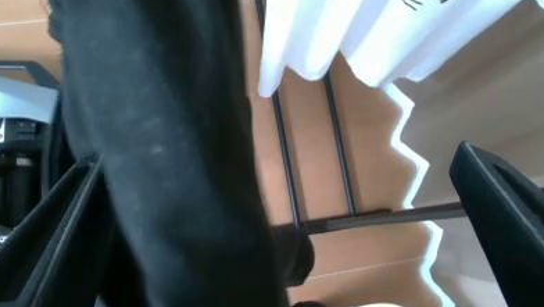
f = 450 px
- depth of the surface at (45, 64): 115.2cm
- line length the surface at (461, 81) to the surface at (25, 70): 107.6cm
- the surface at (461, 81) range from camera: 115.8cm
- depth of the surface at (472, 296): 113.2cm
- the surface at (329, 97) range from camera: 131.1cm
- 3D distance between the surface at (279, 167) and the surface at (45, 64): 67.9cm
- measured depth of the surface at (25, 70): 105.5cm
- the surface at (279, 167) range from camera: 126.1cm
